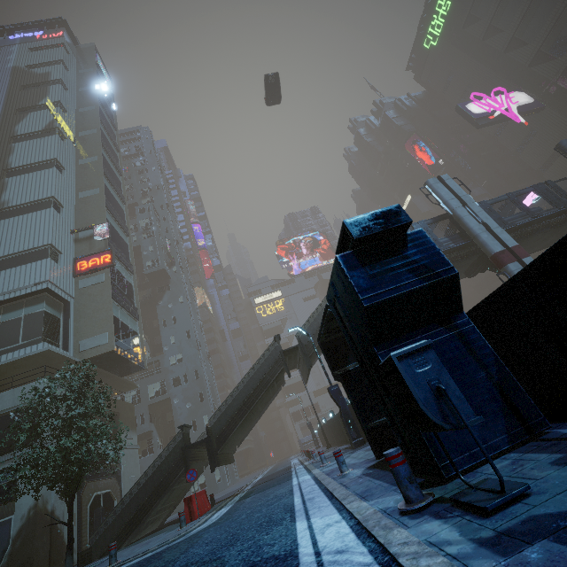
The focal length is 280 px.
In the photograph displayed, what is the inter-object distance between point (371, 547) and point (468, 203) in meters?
25.0

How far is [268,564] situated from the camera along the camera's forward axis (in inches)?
138

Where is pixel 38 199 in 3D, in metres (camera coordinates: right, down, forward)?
(-22.76, -7.78, 26.34)

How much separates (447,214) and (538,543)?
25192 millimetres

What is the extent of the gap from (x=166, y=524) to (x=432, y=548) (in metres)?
20.6

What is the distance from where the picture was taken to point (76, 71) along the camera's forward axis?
45344 millimetres

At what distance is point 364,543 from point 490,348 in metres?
3.31

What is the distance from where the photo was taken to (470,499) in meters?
2.68

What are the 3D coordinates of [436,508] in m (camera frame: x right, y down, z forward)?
(1.65, 2.42, 3.06)

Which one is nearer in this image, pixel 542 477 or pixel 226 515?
pixel 542 477

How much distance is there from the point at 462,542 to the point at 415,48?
97.4 meters

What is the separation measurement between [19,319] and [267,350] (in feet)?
61.3

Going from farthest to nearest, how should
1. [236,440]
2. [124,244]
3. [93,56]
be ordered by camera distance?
[93,56] → [124,244] → [236,440]

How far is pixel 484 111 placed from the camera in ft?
161

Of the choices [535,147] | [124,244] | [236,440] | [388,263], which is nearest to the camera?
[388,263]

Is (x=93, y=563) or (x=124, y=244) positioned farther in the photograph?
(x=124, y=244)

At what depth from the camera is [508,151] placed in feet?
200

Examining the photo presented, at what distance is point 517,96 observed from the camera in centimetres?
5125

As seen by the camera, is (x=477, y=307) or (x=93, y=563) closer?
(x=477, y=307)

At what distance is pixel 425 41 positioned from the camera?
67.6 m

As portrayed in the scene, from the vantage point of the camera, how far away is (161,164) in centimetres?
6962

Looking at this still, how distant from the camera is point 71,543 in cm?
1137

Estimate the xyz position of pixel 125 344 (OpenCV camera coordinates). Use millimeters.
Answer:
(-13954, 5355, 25016)
